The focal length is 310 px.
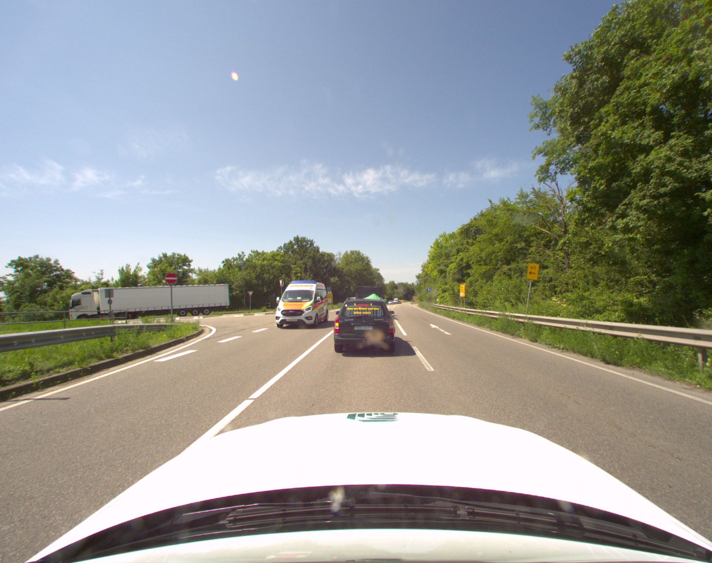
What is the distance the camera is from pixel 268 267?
2242 inches

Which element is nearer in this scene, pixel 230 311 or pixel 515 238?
pixel 515 238

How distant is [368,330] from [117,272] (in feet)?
157

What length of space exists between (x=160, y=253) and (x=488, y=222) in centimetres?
5263

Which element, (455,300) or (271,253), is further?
(271,253)

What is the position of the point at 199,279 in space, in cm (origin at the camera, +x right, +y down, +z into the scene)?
(-2426, -21, 4984)

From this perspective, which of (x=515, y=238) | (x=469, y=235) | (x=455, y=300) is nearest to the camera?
(x=515, y=238)

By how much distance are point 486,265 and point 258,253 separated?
1914 inches

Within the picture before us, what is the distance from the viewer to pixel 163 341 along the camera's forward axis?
1023cm

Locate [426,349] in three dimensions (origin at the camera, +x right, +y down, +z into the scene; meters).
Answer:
(1.95, 1.88, 8.53)

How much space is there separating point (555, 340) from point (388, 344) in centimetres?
491

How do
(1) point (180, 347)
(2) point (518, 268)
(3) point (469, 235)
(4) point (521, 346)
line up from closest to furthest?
(4) point (521, 346) < (1) point (180, 347) < (2) point (518, 268) < (3) point (469, 235)

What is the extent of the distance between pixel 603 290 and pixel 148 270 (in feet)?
182

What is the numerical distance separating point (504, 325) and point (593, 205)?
16.5 feet

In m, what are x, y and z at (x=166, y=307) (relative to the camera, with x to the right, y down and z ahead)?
(-23.42, 3.28, 39.66)

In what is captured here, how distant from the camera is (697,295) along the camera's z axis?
27.8ft

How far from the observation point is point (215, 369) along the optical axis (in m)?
6.74

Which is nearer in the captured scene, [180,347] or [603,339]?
[603,339]

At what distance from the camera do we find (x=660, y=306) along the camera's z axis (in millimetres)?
9266

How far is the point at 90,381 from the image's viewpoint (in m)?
5.90

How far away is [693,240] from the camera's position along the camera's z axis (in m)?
9.19

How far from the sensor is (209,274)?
5229 centimetres

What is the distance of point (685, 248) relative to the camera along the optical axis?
9149mm
